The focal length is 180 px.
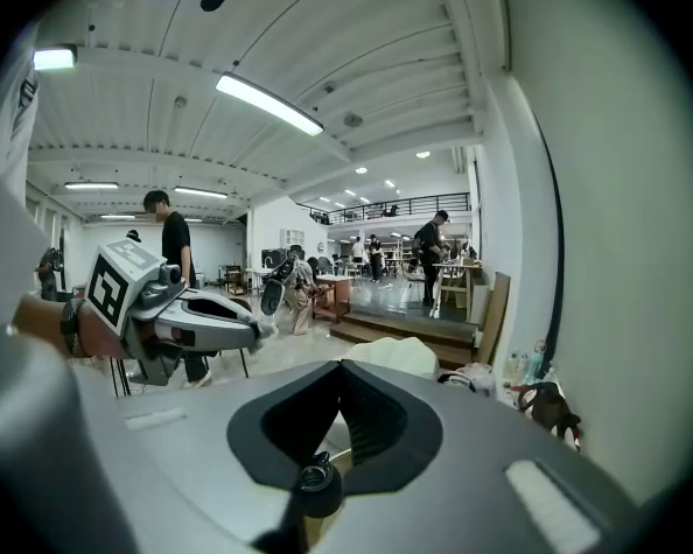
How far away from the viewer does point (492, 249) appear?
188.1 centimetres

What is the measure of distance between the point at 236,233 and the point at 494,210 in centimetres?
657.0

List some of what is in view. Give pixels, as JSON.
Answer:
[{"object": "knob", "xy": [316, 484]}]

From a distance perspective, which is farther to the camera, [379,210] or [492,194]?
[379,210]

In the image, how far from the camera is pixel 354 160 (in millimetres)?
2629

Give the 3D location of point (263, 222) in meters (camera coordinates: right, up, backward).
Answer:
(-2.392, 1.583, -4.675)

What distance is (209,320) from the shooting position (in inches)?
5.91

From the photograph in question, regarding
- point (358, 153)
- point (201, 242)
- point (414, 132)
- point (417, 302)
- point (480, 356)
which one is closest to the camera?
point (480, 356)

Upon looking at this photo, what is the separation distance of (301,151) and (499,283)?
11.044 ft

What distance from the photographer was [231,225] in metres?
5.199

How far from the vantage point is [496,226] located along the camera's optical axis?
164.3cm

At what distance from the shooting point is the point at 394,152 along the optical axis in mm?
2247

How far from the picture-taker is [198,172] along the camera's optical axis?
263.2 cm

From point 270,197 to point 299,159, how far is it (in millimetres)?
1766

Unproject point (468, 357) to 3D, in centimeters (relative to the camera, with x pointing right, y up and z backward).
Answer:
(129.4, -85.0, -157.4)

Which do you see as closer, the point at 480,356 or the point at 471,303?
the point at 480,356

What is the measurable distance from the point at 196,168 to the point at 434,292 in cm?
504.6

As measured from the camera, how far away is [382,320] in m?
2.558
